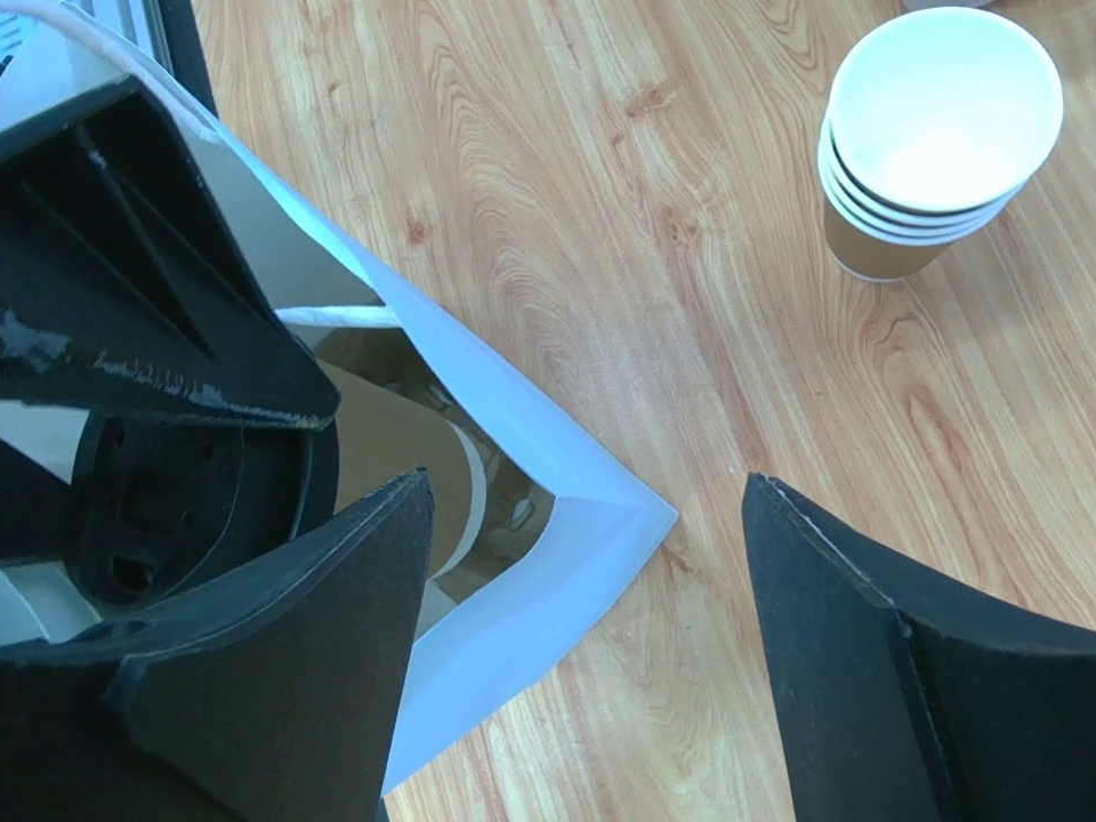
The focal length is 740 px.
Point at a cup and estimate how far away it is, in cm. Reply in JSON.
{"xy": [944, 115], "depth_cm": 29.5}
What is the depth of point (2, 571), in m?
0.185
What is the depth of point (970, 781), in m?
0.063
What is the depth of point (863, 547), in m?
0.103
